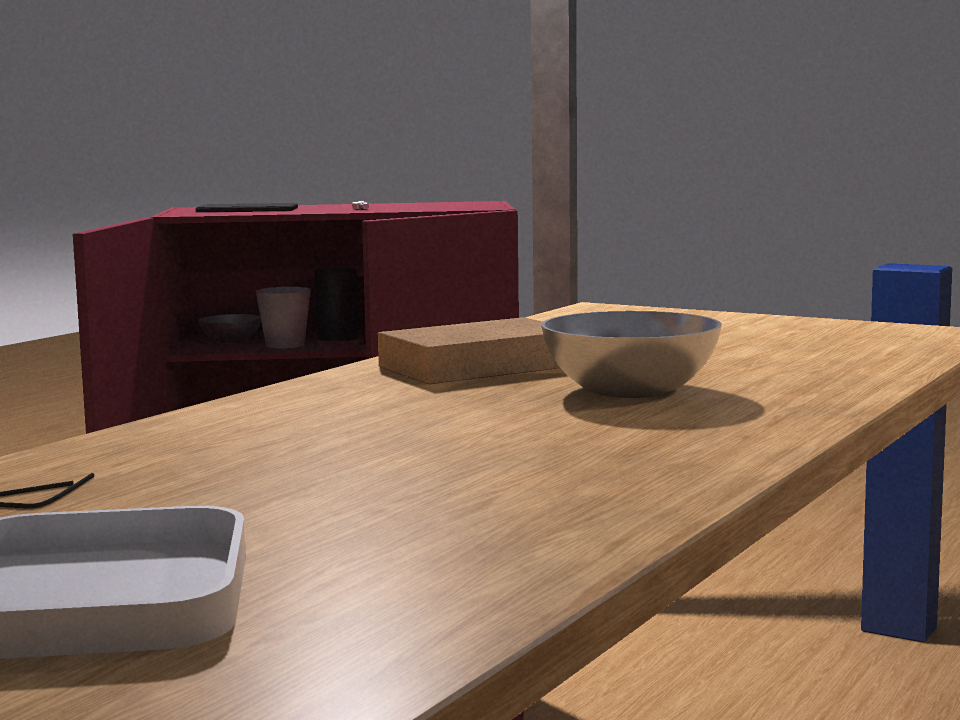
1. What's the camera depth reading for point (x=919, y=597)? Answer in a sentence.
The camera is separated from point (x=919, y=597) by 2.66m.
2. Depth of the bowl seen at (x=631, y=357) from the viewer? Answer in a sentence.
Looking through the camera, the bowl seen at (x=631, y=357) is about 1.11m away.
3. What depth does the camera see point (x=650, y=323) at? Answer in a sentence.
Point (x=650, y=323) appears at a camera distance of 1.25m.
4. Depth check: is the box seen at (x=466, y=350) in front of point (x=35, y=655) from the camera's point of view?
No.
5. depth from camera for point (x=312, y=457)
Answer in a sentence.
Looking through the camera, point (x=312, y=457) is about 0.98m away.
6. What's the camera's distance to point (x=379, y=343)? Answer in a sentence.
In camera coordinates, point (x=379, y=343) has a depth of 1.31m.
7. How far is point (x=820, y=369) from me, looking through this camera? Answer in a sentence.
The range from the camera to point (x=820, y=369) is 1.27m.
